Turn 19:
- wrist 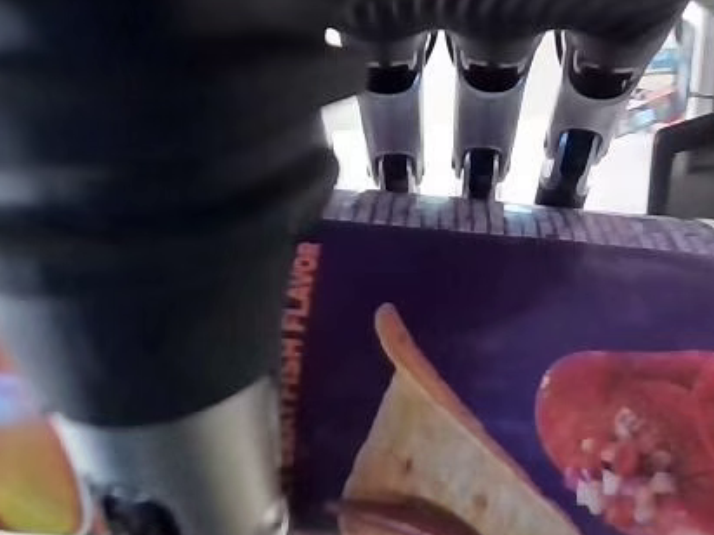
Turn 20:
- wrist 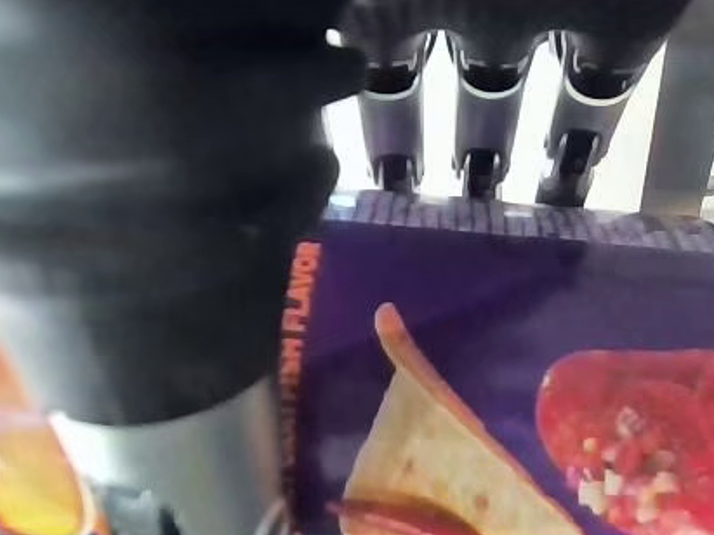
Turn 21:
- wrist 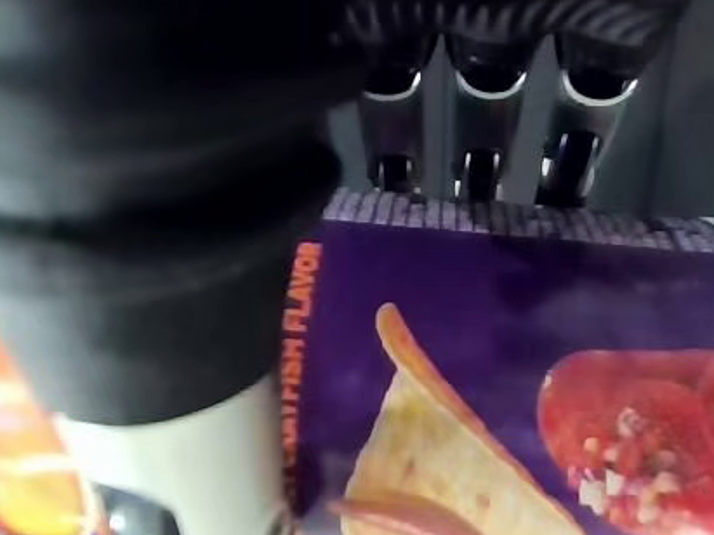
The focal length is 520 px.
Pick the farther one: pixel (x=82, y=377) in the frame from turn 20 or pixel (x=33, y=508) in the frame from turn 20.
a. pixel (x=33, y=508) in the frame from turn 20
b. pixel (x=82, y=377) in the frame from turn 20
a.
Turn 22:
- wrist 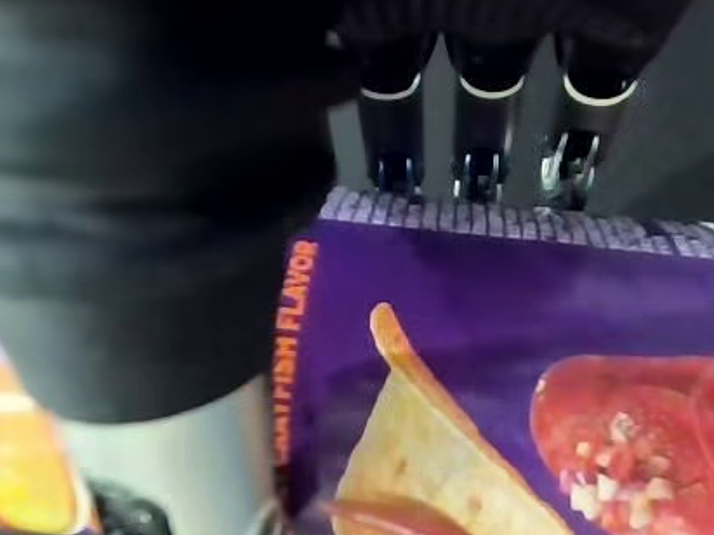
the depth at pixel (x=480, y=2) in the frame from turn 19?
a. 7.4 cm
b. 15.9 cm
a.
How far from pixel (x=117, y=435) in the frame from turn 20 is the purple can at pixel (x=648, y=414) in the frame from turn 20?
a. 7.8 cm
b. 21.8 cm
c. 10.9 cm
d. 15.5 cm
a.
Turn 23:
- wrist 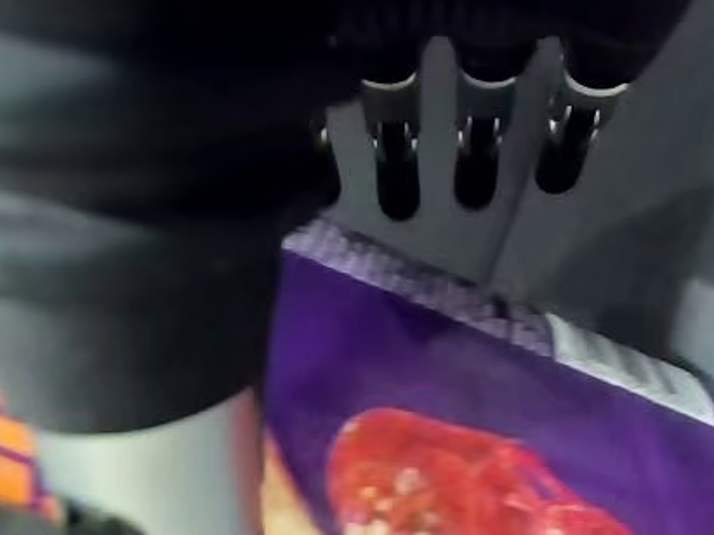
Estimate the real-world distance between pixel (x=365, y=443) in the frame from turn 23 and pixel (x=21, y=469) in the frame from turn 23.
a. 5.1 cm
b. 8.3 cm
a.
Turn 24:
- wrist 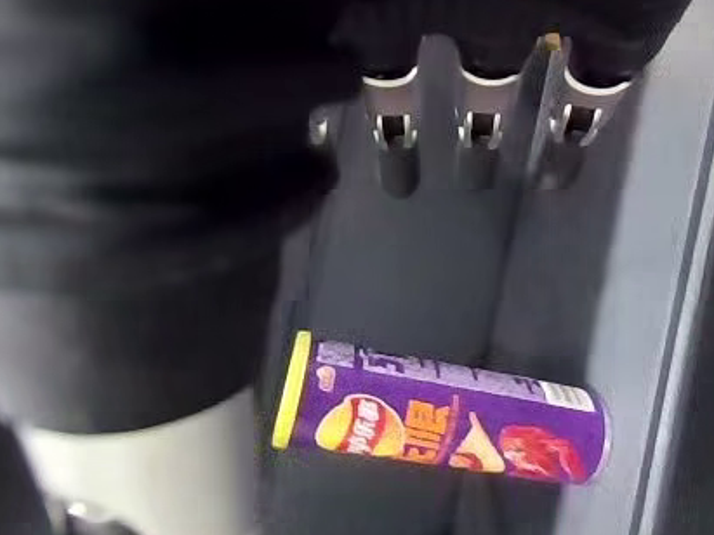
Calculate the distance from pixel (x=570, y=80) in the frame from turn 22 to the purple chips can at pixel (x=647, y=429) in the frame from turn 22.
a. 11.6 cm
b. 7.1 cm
b.
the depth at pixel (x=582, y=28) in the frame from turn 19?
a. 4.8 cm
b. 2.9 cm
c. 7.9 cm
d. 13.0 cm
c.
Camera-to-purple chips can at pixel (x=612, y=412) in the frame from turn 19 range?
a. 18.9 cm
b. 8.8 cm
b.
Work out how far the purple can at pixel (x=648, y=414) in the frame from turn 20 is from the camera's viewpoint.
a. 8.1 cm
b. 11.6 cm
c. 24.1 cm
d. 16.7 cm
a.
